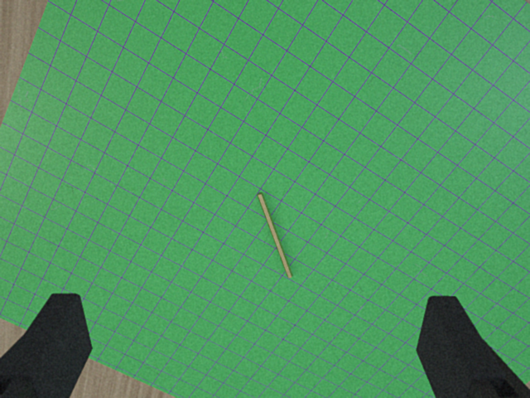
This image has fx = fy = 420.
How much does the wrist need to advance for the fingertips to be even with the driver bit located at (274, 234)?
4.0 in
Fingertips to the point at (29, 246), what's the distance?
6.7 in
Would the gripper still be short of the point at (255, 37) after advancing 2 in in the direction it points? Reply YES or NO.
YES
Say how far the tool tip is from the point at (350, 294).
5.3 in
